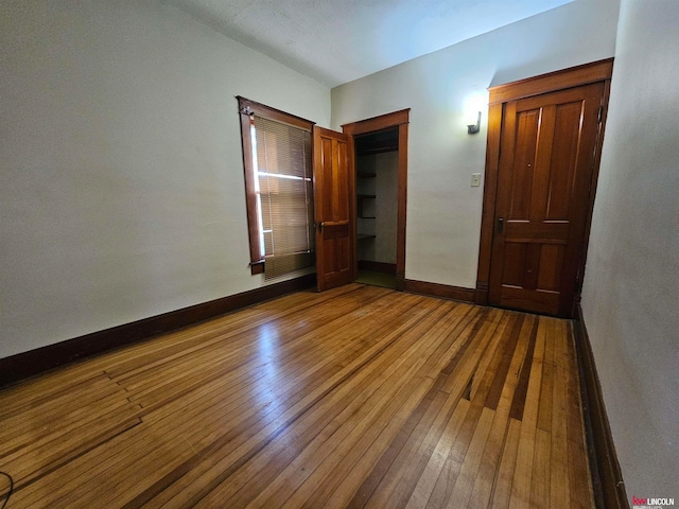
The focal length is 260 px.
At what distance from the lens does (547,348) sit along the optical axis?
2072mm

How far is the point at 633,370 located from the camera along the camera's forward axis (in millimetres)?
889

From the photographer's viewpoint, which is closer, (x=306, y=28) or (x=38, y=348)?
(x=38, y=348)

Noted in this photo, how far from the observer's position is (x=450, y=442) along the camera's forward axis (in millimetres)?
1246

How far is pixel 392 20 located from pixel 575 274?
297cm

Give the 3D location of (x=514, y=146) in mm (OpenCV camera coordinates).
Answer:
(1777, -1096, 2676)

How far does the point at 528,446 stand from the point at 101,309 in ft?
9.67

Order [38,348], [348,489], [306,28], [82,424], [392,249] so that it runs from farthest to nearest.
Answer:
1. [392,249]
2. [306,28]
3. [38,348]
4. [82,424]
5. [348,489]

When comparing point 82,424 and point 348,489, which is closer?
point 348,489

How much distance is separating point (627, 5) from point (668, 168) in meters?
1.88

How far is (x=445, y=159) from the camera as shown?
3.08m

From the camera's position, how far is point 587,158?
2.37 meters

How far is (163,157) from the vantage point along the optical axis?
7.68ft

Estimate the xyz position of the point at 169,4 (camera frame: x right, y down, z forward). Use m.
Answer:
(-1.46, -2.14, 2.25)

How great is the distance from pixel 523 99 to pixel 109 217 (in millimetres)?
3858

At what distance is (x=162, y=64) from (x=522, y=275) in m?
3.96

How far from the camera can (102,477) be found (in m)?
1.11

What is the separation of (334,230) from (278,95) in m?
1.81

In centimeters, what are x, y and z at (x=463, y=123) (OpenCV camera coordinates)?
(137, -145, 292)

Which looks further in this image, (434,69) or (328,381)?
(434,69)

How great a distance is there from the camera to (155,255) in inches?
92.3

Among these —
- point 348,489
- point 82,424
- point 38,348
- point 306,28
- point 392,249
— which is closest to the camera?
point 348,489

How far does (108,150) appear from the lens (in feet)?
6.68
